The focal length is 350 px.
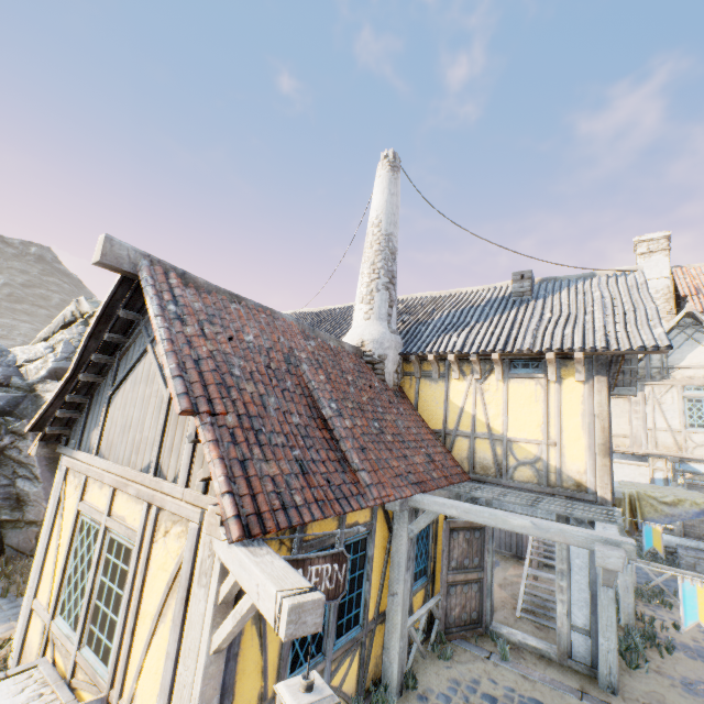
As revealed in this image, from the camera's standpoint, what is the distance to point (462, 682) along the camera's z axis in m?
5.78

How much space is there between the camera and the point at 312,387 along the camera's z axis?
5609 mm

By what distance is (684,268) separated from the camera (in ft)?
55.2

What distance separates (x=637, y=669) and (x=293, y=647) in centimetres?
713

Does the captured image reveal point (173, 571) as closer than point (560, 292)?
Yes

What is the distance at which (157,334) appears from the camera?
3865mm

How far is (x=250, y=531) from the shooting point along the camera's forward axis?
9.85ft

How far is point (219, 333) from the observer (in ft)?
15.6

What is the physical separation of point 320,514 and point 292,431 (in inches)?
46.8

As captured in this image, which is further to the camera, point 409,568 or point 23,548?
point 23,548

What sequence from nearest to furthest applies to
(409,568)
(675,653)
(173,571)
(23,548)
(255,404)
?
(173,571)
(255,404)
(409,568)
(675,653)
(23,548)

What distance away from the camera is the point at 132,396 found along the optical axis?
4758mm

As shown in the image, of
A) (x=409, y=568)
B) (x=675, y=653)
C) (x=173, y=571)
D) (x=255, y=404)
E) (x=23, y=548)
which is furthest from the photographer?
(x=23, y=548)

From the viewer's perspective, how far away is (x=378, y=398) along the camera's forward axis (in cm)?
802

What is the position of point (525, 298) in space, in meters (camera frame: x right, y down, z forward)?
(4.94, -1.52, 10.04)

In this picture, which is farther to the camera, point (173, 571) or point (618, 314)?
point (618, 314)

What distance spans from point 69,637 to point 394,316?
831cm

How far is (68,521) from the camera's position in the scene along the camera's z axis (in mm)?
4930

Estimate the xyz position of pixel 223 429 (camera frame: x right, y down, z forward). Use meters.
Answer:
(-1.29, 0.78, 3.55)

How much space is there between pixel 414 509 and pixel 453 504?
2.69ft

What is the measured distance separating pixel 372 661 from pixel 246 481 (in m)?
4.15

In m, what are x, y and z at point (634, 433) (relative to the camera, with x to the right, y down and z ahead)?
(11.98, 3.48, 14.95)

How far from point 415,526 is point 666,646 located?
6.59 meters
